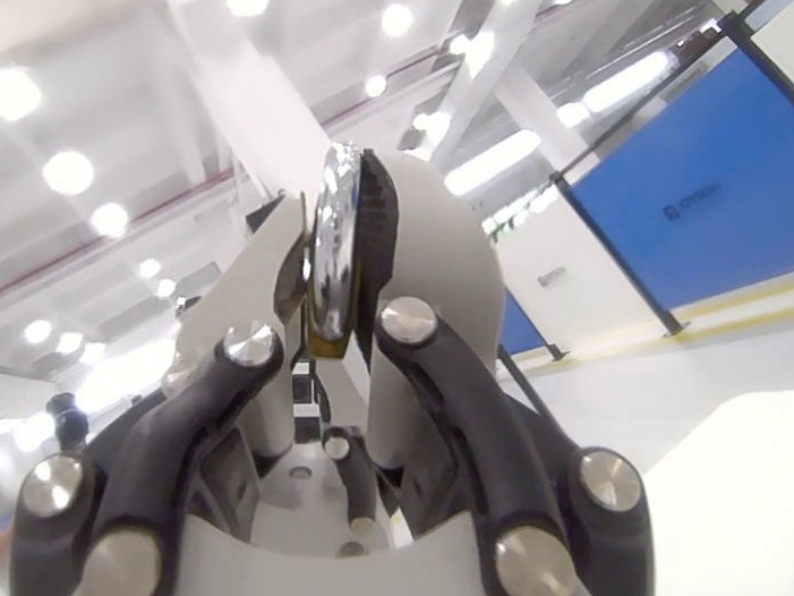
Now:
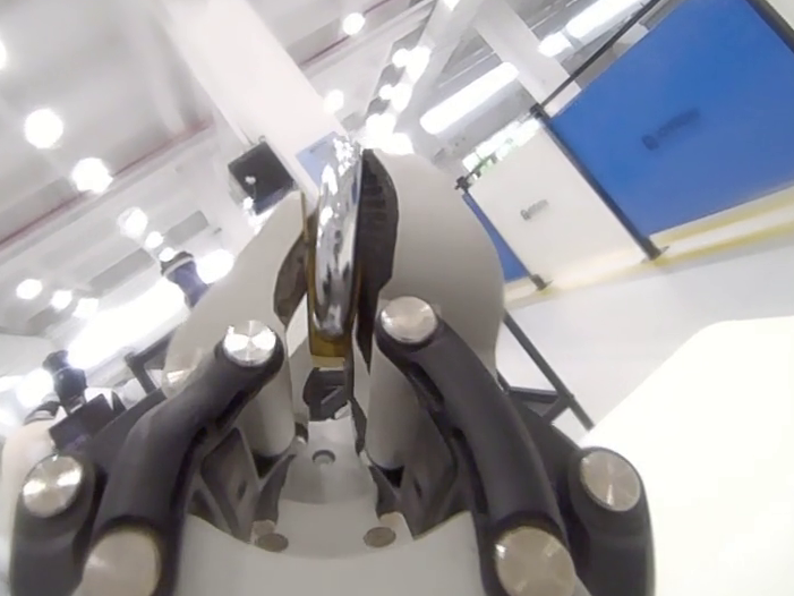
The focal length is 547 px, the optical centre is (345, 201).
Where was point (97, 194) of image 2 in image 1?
[115, 239]
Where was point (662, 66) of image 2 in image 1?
[682, 138]
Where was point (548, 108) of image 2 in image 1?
[567, 176]
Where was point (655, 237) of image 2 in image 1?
[676, 311]
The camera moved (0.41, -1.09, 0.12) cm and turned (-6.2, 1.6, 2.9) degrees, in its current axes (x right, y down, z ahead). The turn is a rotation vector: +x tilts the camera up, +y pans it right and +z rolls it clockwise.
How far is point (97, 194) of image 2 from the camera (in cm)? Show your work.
In image 1: (115, 239)
Lens distortion: small
With the camera's turn undone = (115, 239) rotated by (6.2, -1.6, -2.9) degrees = (98, 192)
Parallax in y = 192 − 194 = -2 px, too small to triangulate
Depth by eye ≈ 479.8 cm
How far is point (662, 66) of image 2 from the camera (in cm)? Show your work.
In image 1: (682, 138)
Lens distortion: small
With the camera's turn undone = (682, 138) rotated by (6.2, -1.6, -2.9) degrees = (663, 62)
Parallax in y = 62 − 66 = -4 px, too small to triangulate
Depth by eye ≈ 261.4 cm
